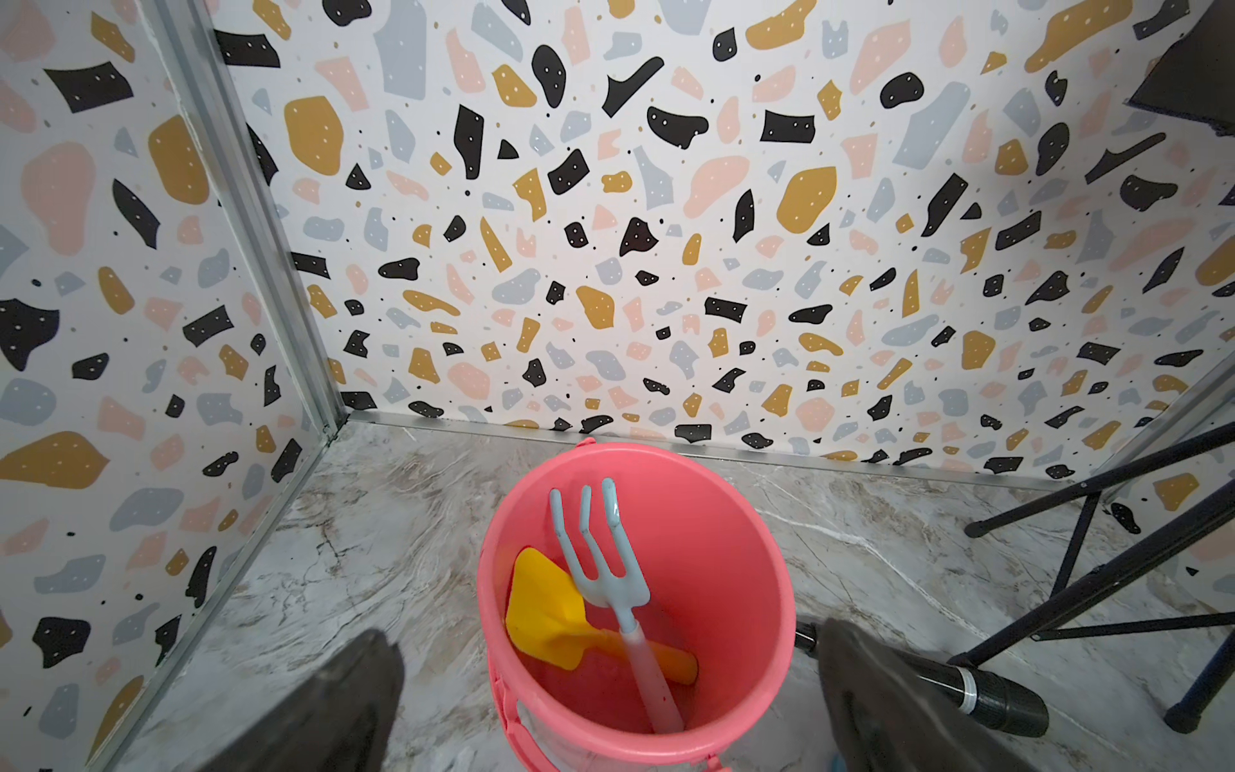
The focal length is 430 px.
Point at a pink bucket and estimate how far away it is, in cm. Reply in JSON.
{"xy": [718, 609], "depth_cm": 36.7}
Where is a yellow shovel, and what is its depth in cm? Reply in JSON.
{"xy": [550, 631], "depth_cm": 33.5}
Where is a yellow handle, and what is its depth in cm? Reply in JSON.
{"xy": [679, 666], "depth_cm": 38.0}
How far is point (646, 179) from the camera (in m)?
0.448
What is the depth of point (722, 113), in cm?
41.4
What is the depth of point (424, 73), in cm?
39.4
